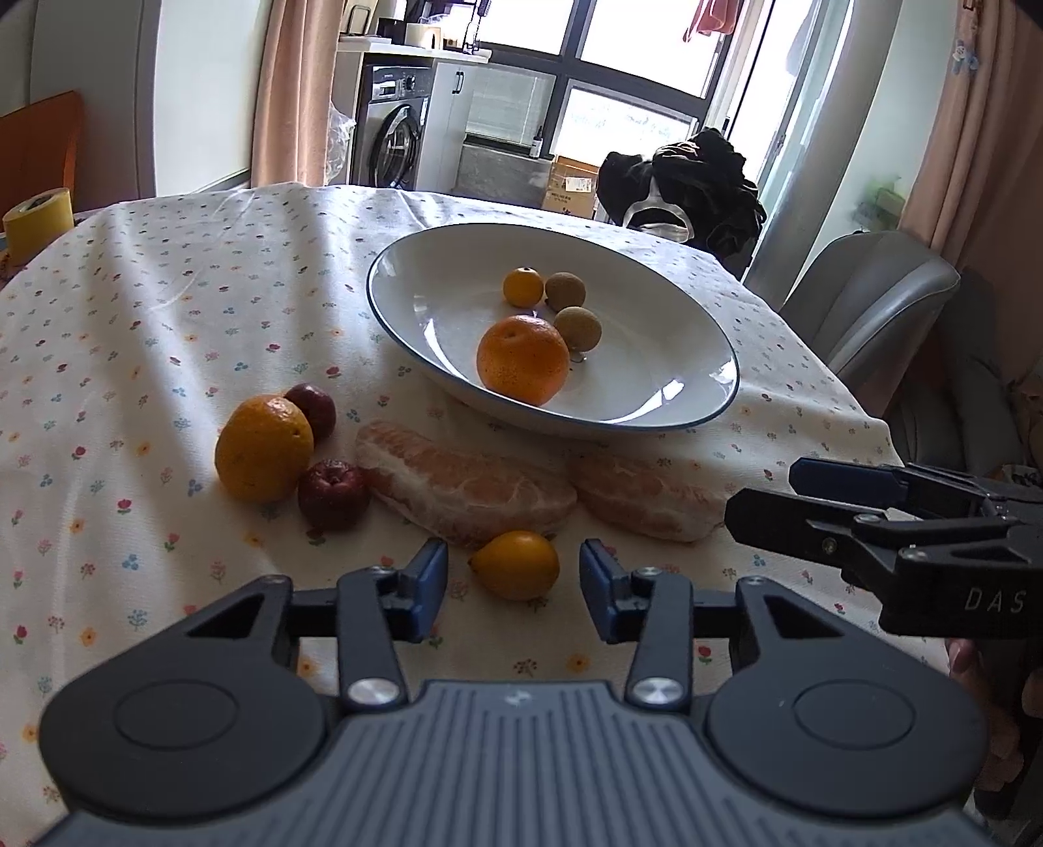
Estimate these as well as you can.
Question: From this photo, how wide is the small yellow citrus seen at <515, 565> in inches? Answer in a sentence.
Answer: That'd be about 1.0 inches.

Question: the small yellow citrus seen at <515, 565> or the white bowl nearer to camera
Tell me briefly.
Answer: Should be the small yellow citrus.

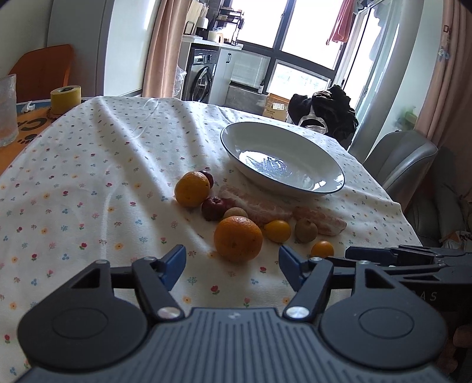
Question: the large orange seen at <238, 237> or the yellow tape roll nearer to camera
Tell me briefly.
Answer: Should be the large orange.

